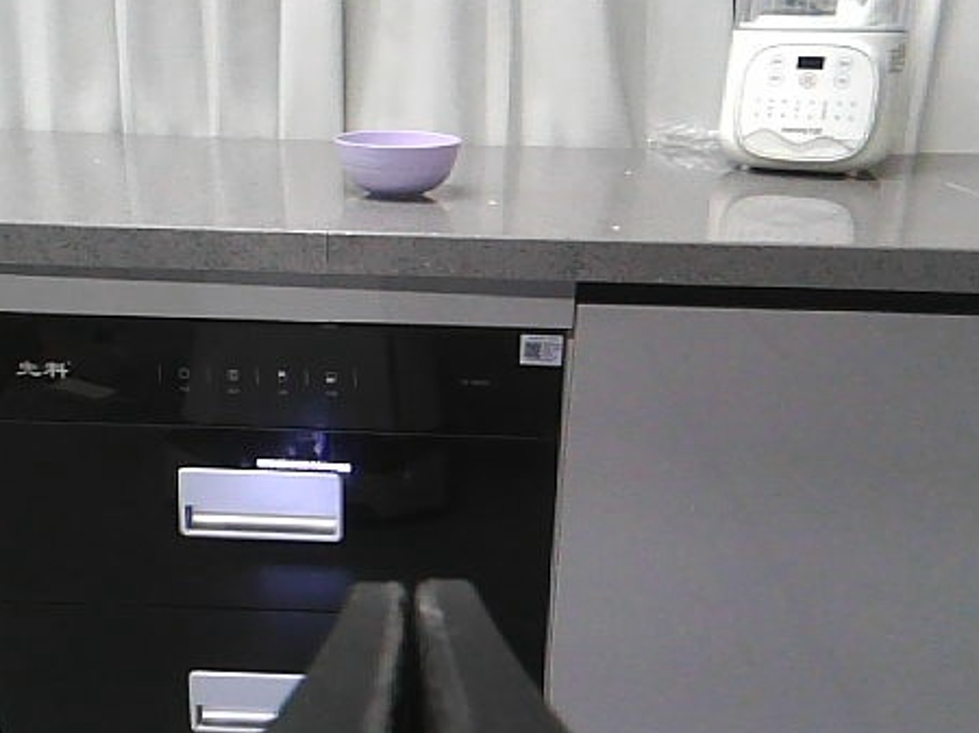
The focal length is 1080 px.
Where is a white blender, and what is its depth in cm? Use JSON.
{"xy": [819, 46], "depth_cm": 123.1}
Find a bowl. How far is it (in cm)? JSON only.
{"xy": [394, 164], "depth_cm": 107.3}
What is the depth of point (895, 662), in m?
1.094
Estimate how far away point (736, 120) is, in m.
1.302
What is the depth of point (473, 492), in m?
1.062
